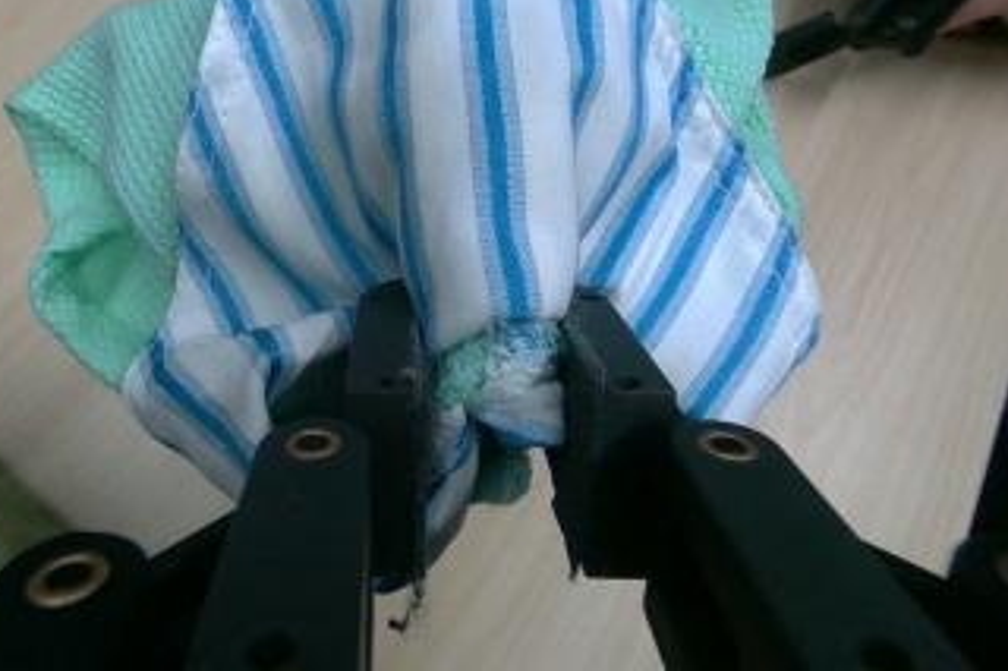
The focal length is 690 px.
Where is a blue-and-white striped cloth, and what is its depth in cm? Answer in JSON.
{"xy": [458, 133], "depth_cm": 8.7}
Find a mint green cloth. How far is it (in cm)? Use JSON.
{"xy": [96, 111], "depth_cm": 14.1}
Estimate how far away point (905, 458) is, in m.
0.277
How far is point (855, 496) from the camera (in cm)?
27.0
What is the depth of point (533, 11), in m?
0.088
